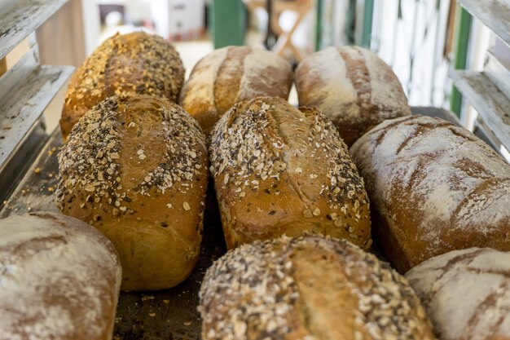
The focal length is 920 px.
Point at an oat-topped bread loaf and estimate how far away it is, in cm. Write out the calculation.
Position in the image: (139, 184)
Opposite edges: (113, 96), (167, 287)
Span in pixels = sqrt((167 - 113)**2 + (287 - 96)**2) = 198 px
Real span ~ 17.8 cm
Distance from the camera = focal length * real span / span in pixels = 920 * 17.8 / 198 = 82.7 cm
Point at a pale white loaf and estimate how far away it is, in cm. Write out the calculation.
Position in the image: (350, 89)
Opposite edges: (297, 67), (410, 113)
Span in pixels = sqrt((410 - 297)**2 + (113 - 67)**2) = 122 px
Real span ~ 13.4 cm
Distance from the camera = focal length * real span / span in pixels = 920 * 13.4 / 122 = 101.0 cm
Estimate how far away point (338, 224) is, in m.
0.805
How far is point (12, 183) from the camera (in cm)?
99.1
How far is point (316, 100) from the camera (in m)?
1.010
